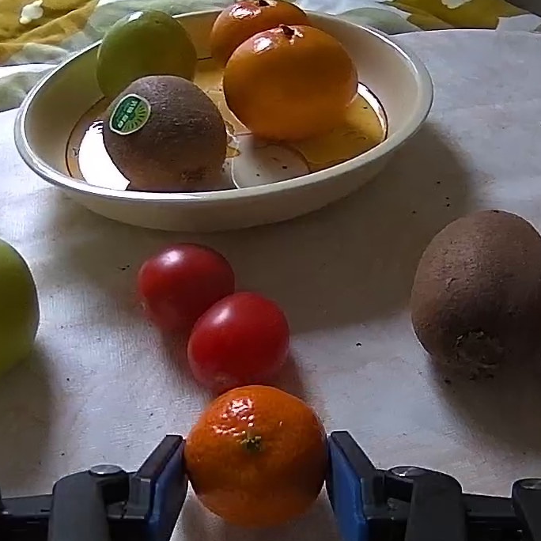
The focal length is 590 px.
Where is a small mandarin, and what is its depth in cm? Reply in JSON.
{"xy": [256, 454], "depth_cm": 13.2}
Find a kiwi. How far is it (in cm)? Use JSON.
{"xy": [166, 130], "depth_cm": 22.4}
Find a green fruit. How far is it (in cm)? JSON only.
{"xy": [147, 47], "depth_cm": 27.3}
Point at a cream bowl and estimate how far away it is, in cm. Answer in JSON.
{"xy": [393, 58], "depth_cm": 28.3}
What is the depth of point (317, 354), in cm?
19.9
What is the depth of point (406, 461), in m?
0.170
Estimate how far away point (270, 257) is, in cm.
23.2
